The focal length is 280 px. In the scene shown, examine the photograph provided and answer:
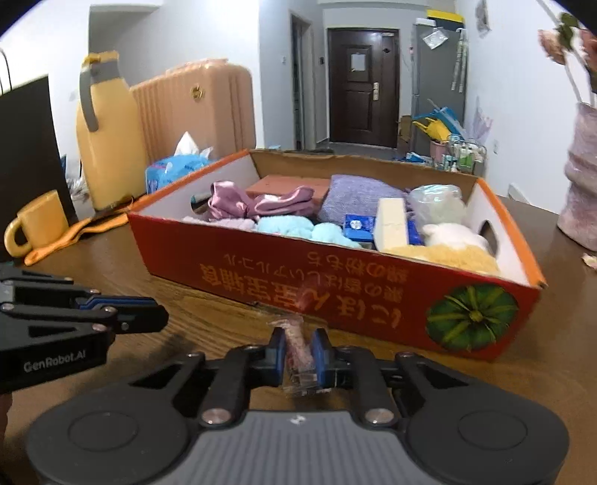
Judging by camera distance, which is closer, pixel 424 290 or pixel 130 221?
pixel 424 290

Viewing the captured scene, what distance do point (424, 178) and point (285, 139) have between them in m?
3.150

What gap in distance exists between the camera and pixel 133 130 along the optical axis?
40.4cm

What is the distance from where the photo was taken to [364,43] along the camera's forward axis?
3.228 meters

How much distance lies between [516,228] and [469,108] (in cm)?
258.3

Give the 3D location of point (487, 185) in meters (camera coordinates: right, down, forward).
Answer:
(0.210, -0.094, 0.249)

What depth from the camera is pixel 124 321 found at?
148 mm

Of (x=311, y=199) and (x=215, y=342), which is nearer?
(x=215, y=342)

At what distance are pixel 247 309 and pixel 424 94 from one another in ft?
9.565

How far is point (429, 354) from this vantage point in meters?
0.170

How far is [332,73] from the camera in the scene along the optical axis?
3720mm

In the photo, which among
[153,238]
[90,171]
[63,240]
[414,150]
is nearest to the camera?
[153,238]

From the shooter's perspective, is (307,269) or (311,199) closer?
(307,269)

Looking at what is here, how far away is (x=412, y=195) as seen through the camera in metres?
0.268

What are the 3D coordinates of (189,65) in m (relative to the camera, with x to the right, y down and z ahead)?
(-0.223, -0.413, 0.418)

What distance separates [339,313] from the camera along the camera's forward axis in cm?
18.2

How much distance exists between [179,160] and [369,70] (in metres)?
4.490

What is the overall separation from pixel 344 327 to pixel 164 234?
156 millimetres

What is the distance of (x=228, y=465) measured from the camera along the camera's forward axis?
41 millimetres

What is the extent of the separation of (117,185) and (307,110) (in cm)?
373.9

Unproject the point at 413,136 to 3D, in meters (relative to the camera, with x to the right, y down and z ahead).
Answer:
(1.188, -1.378, 2.480)

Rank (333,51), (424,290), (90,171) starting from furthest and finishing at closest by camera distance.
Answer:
1. (333,51)
2. (90,171)
3. (424,290)

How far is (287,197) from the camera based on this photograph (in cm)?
27.3
